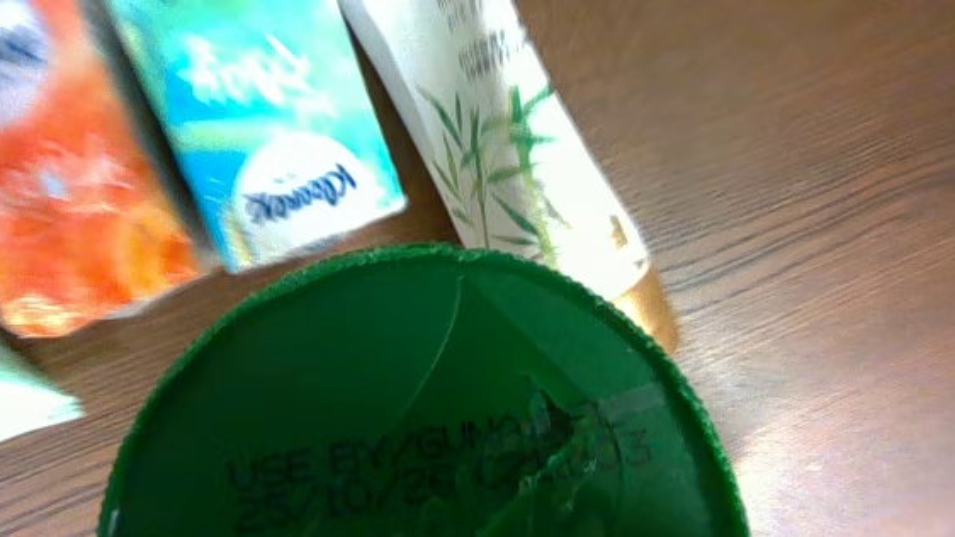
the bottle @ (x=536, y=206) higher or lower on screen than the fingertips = Higher
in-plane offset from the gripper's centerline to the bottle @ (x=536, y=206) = Right by 2.8 cm, up by 3.3 cm
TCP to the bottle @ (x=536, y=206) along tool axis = 6.7 cm
